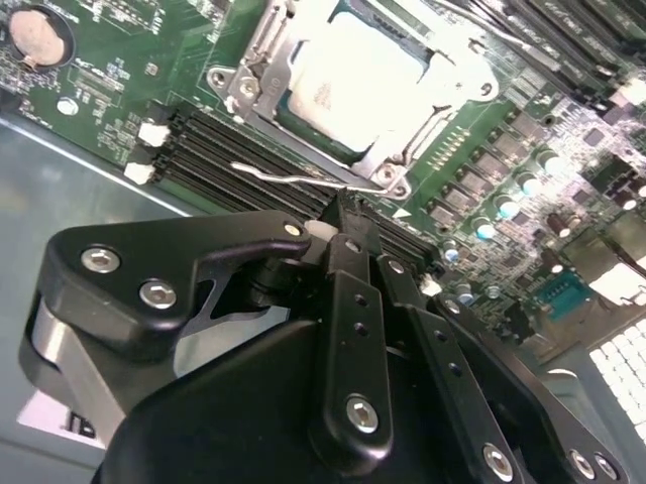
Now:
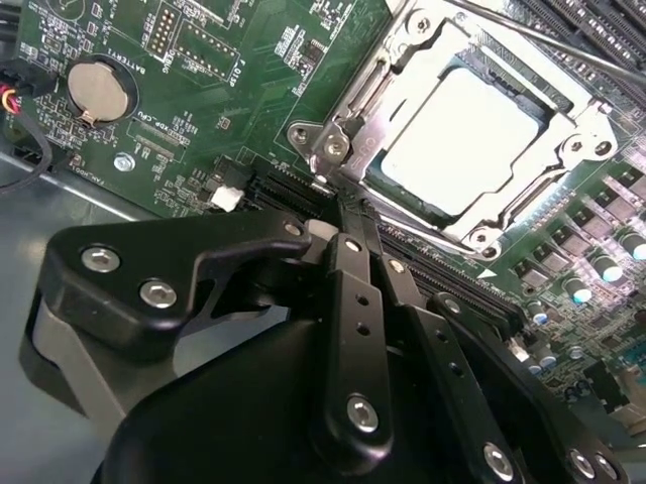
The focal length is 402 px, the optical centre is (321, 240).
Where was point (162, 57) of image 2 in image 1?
[91, 7]
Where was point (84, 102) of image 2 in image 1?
[25, 47]
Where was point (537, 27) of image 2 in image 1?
out of view
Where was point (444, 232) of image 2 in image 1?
[353, 169]
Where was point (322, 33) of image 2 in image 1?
out of view
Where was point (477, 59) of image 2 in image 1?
[362, 5]
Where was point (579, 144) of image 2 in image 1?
[461, 84]
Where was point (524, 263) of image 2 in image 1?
[433, 202]
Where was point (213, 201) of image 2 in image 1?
[140, 136]
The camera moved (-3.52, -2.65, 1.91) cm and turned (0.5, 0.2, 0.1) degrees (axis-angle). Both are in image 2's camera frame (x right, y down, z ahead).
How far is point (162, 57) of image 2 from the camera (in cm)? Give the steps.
Match in image 1: (91, 7)
Lens distortion: small
With the camera's turn undone = (91, 7) rotated by (-0.5, -0.2, -0.1) degrees = (90, 12)
Disparity in x = 90 - 162 = -72 px
Pixels from centre = 90 - 321 = -231 px
Depth = (focal length * move right - pixels from centre * move ahead) / disparity = (402 * (-3.52) - (-231) * 1.91) / (-72) = (-1415.04 - (-441.21)) / (-72) = -973.83 / (-72) = 13.5 cm
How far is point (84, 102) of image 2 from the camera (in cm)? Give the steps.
Match in image 1: (25, 47)
Lens distortion: small
With the camera's turn undone = (25, 47) rotated by (-0.5, -0.2, -0.1) degrees = (24, 51)
Disparity in x = 24 - 84 = -60 px
Pixels from centre = 24 - 321 = -297 px
Depth = (focal length * move right - pixels from centre * move ahead) / disparity = (402 * (-3.52) - (-297) * 1.91) / (-60) = (-1415.04 - (-567.27)) / (-60) = -847.77 / (-60) = 14.1 cm
